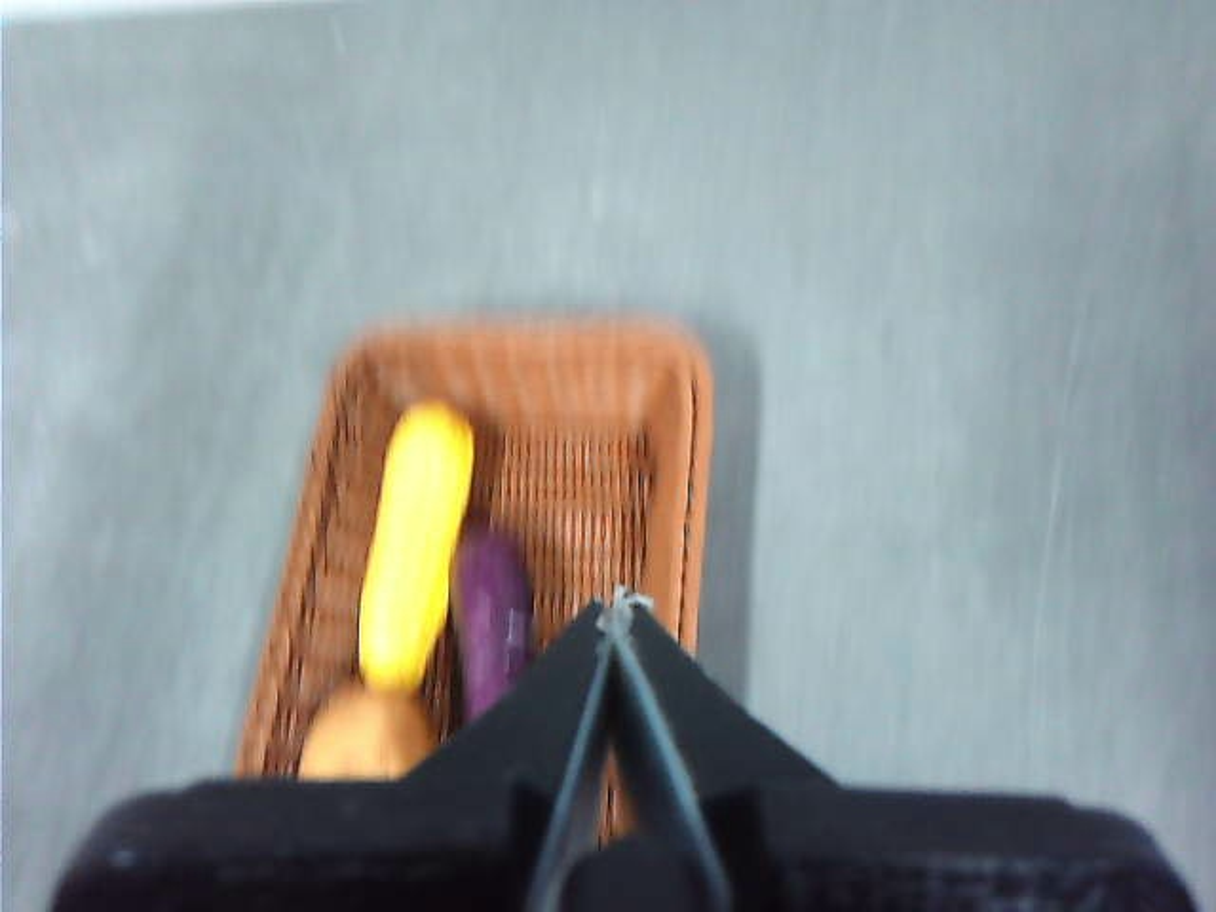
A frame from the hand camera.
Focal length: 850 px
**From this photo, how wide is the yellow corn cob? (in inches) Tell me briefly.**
About 1.5 inches, judging by the image.

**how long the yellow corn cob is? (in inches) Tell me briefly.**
That's around 5.5 inches.

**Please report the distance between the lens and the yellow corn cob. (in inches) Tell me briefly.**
I'd say 16.4 inches.

